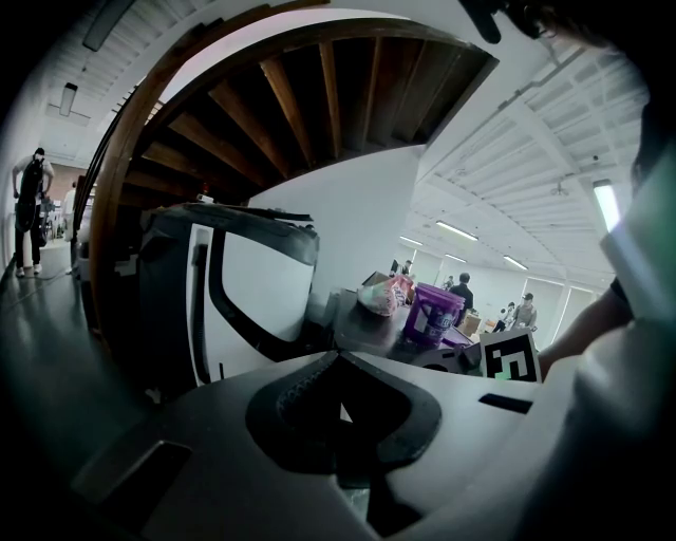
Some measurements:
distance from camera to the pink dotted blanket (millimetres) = No pink dotted blanket visible.
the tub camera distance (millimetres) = 428
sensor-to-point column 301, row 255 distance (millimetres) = 492
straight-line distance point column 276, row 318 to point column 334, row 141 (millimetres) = 1449
